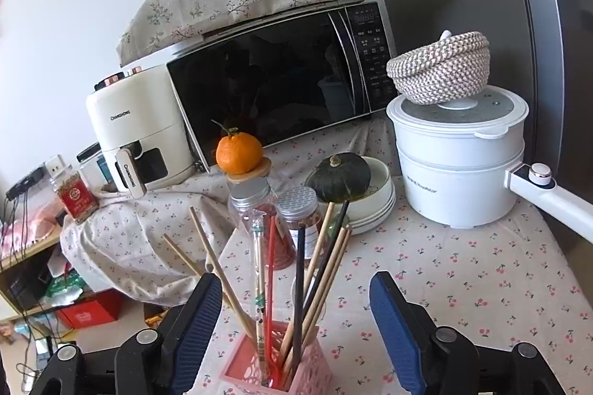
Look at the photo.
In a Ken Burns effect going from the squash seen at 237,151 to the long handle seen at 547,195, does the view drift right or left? right
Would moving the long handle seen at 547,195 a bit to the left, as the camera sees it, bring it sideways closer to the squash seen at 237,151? yes
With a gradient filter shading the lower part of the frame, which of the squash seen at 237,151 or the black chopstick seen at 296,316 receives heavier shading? the black chopstick
